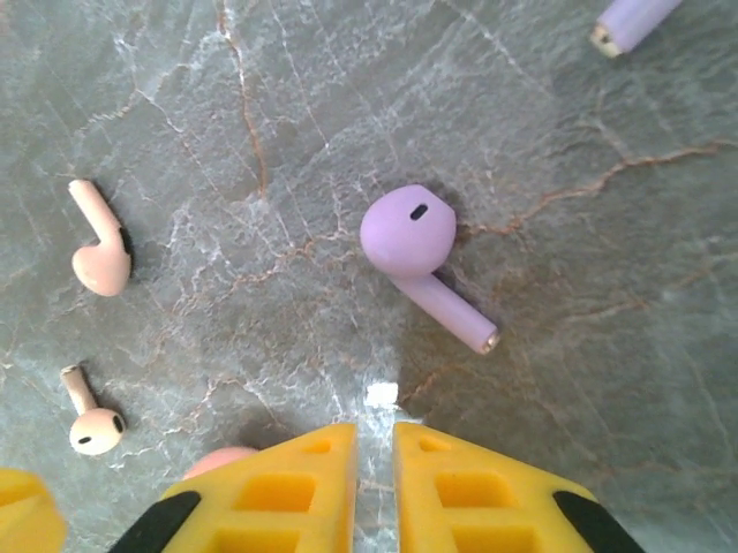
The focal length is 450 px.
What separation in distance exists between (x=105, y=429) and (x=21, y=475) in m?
0.033

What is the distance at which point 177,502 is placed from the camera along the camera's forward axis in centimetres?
6.0

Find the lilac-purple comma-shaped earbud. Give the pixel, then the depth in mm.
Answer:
[418, 248], 74 mm

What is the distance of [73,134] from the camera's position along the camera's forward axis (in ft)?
0.411

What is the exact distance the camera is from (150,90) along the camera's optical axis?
0.107 m

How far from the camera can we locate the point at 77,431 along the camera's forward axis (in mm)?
152

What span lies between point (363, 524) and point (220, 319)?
65 mm

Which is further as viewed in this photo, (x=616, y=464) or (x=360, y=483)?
(x=360, y=483)

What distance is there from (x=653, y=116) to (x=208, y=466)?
4.98 inches

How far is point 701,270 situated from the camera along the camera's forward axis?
0.066 m

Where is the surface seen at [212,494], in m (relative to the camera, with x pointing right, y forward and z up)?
(-0.022, 0.062, -0.031)

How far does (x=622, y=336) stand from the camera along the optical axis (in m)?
0.074

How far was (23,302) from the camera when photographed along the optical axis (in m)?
0.169

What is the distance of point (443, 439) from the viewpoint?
80 millimetres

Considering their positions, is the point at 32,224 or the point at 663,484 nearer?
the point at 663,484

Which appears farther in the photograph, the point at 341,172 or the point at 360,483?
the point at 360,483

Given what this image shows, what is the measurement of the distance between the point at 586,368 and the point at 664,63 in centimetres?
4.8

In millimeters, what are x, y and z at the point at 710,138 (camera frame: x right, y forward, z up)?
(46, 61, 18)
